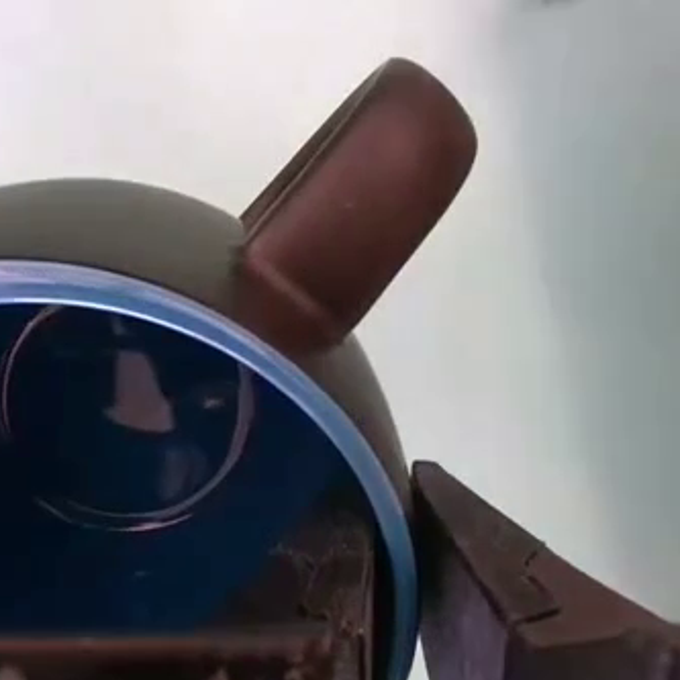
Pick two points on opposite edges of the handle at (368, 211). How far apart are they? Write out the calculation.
Actual span: about 2.0 cm
Endpoints: (301, 151), (412, 250)
Apparent span = sqrt((412 - 301)^2 + (250 - 151)^2) = 149 px
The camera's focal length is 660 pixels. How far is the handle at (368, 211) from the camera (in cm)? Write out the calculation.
Distance = focal length * actual span / apparent span = 660 * 2.0 / 149 = 8.9 cm
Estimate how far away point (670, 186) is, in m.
0.269
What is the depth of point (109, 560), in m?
0.139
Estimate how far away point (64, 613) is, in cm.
13.0
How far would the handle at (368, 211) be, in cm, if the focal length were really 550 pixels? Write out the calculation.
Distance = focal length * actual span / apparent span = 550 * 2.0 / 149 = 7.4 cm
